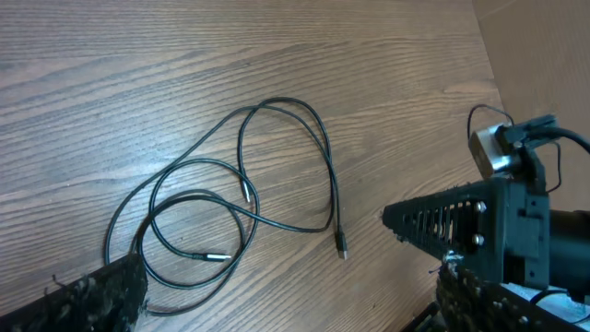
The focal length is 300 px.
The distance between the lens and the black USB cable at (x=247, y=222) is 0.377 metres.
